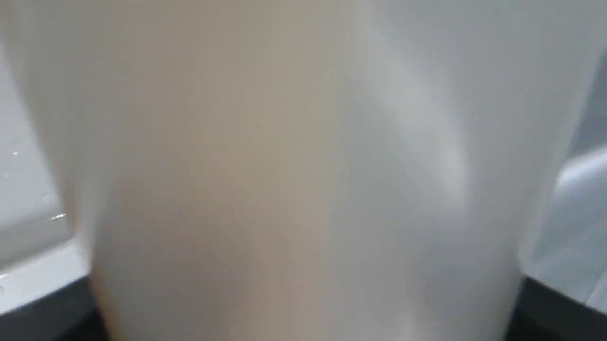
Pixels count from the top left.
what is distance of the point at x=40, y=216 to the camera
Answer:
9.0 in.
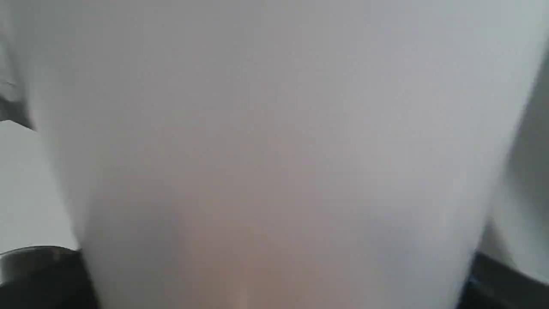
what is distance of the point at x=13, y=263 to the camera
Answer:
11.1 in.
